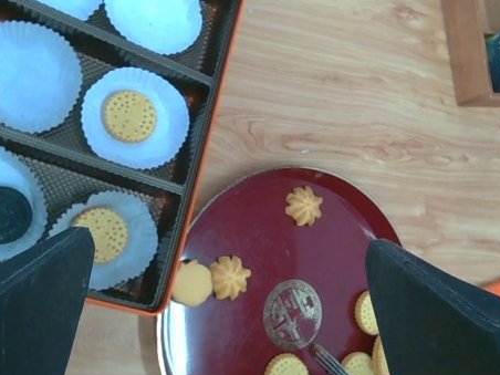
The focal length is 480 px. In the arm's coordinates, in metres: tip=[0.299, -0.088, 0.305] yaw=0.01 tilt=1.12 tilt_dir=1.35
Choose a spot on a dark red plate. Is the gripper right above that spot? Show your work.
Dark red plate: pixel (218, 347)
Going straight down, the gripper lands at: (82, 261)
Error right in the image ≈ 0.130 m
Error up in the image ≈ -0.076 m
Image right, in the arm's axes = (cos(yaw), sin(yaw)) = (cos(0.01), sin(0.01)) = (1.000, 0.010)
Image up, in the arm's axes = (-sin(yaw), cos(yaw)) = (-0.010, 1.000)
Move = error right × image right + error up × image up = 0.130 × (1.000, 0.010) + (-0.076) × (-0.010, 1.000) = (0.131, -0.075) m
Target = tip + move = (0.299, -0.088) + (0.131, -0.075) = (0.430, -0.163) m
Length of the move = √(0.131² + (-0.075)²) = 0.151 m
Lined up (within 0.02 m)? 0.151 ≥ 0.02, so no
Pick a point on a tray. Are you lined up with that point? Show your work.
Tray: pixel (74, 174)
Going straight down, the gripper lands at: (82, 261)
Error right in the image ≈ -0.014 m
Error up in the image ≈ 0.073 m
Image right, in the arm's axes = (cos(yaw), sin(yaw)) = (cos(0.01), sin(0.01)) = (1.000, 0.010)
Image up, in the arm's axes = (-sin(yaw), cos(yaw)) = (-0.010, 1.000)
Move = error right × image right + error up × image up = -0.014 × (1.000, 0.010) + 0.073 × (-0.010, 1.000) = (-0.015, 0.073) m
Target = tip + move = (0.299, -0.088) + (-0.015, 0.073) = (0.284, -0.015) m
Length of the move = √((-0.015)² + 0.073²) = 0.075 m
Lined up (within 0.02 m)? 0.075 ≥ 0.02, so no
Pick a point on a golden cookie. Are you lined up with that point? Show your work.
Golden cookie: pixel (131, 116)
Going straight down, the gripper lands at: (82, 261)
Error right in the image ≈ 0.029 m
Error up in the image ≈ 0.129 m
Image right, in the arm's axes = (cos(yaw), sin(yaw)) = (cos(0.01), sin(0.01)) = (1.000, 0.010)
Image up, in the arm's axes = (-sin(yaw), cos(yaw)) = (-0.010, 1.000)
Move = error right × image right + error up × image up = 0.029 × (1.000, 0.010) + 0.129 × (-0.010, 1.000) = (0.028, 0.129) m
Target = tip + move = (0.299, -0.088) + (0.028, 0.129) = (0.327, 0.041) m
Length of the move = √(0.028² + 0.129²) = 0.132 m
Lined up (within 0.02 m)? 0.132 ≥ 0.02, so no
